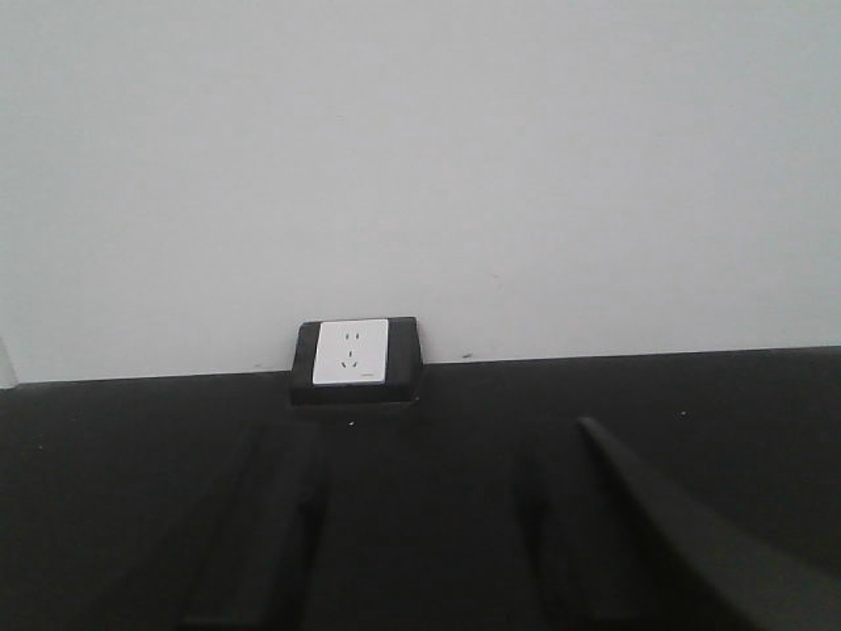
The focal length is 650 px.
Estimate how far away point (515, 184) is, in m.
0.731
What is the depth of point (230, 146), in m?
0.750
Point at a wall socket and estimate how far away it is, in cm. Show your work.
Pixel: (351, 351)
Endpoints: (316, 352), (386, 352)
Size in the image = 386 - 316 = 70 px
Actual size ≈ 8.7 cm
Depth = focal length * actual size / size in the image = 650 * 8.7 / 70 = 80.8 cm
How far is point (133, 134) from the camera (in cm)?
75.7
